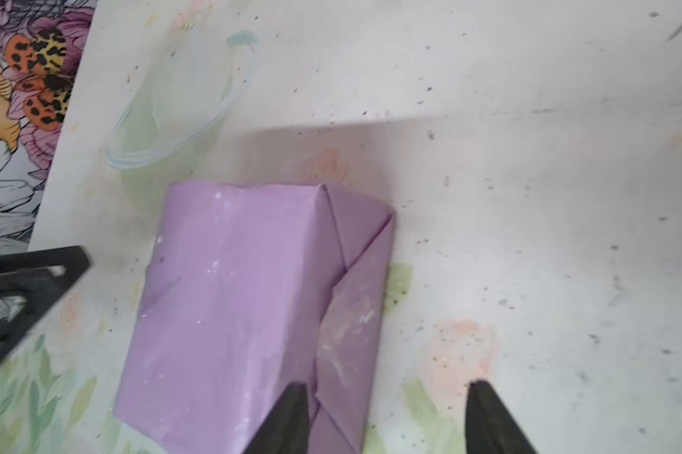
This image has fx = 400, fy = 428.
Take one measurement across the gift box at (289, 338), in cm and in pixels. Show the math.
Physical size ≈ 14.6 cm
Edges: (137, 316), (376, 352)
Size in pixels = √((376 - 137)² + (352 - 316)²) = 242 px
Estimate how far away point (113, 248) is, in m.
0.439
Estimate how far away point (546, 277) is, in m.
0.202
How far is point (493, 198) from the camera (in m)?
0.225
